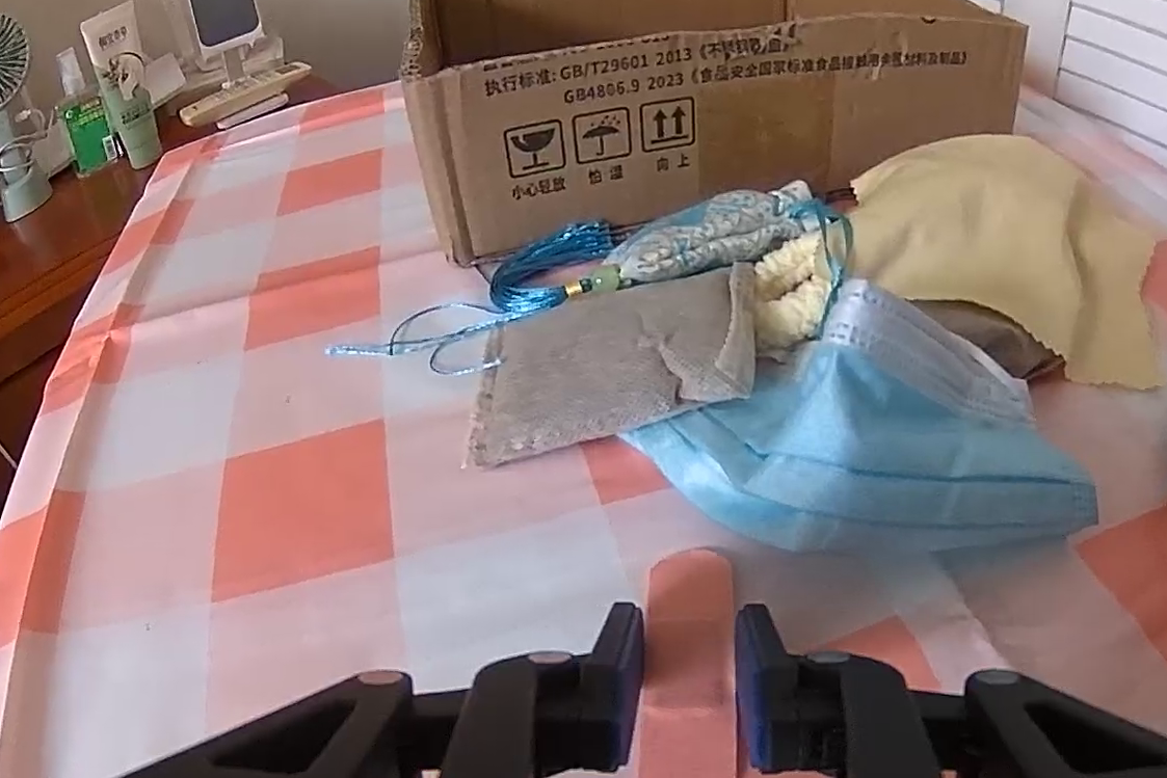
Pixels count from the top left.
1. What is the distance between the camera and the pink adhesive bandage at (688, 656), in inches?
around 6.0 in
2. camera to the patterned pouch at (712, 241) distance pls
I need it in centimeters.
around 23.7 cm
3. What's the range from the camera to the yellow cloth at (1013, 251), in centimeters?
around 23.3 cm
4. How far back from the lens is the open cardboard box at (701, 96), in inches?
around 10.2 in
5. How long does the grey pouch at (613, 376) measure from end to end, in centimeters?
around 8.3 cm
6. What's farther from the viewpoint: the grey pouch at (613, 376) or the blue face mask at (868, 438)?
the grey pouch
